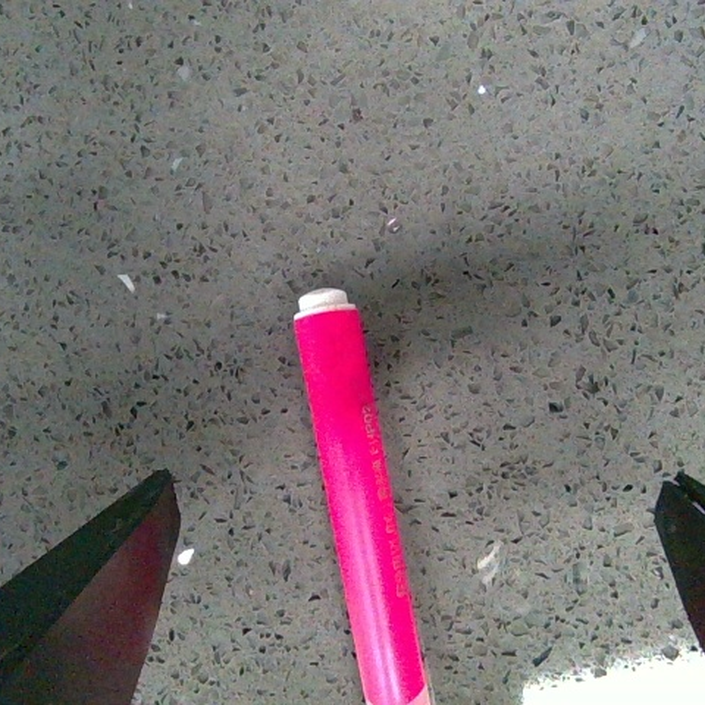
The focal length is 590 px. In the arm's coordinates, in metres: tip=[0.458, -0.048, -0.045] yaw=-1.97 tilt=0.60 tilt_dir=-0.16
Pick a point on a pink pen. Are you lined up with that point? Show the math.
Pink pen: pixel (326, 323)
Spot straight below the gripper: (417, 462)
Gap right in the picture ≈ -0.020 m
Gap up in the picture ≈ 0.032 m
Picture right, in the arm's axes = (cos(yaw), sin(yaw)) = (cos(-1.97), sin(-1.97)) = (-0.389, -0.921)
Picture up, in the arm's axes = (-sin(yaw), cos(yaw)) = (0.921, -0.389)
Move = gap right · picture right + gap up · picture up = -0.020 · (-0.389, -0.921) + 0.032 · (0.921, -0.389) = (0.037, 0.006) m
New position = tip + move = (0.458, -0.048) + (0.037, 0.006) = (0.495, -0.042) m
Distance to move = √(0.037² + 0.006²) = 0.037 m
Lined up (within 0.02 m)? 0.037 ≥ 0.02, so no
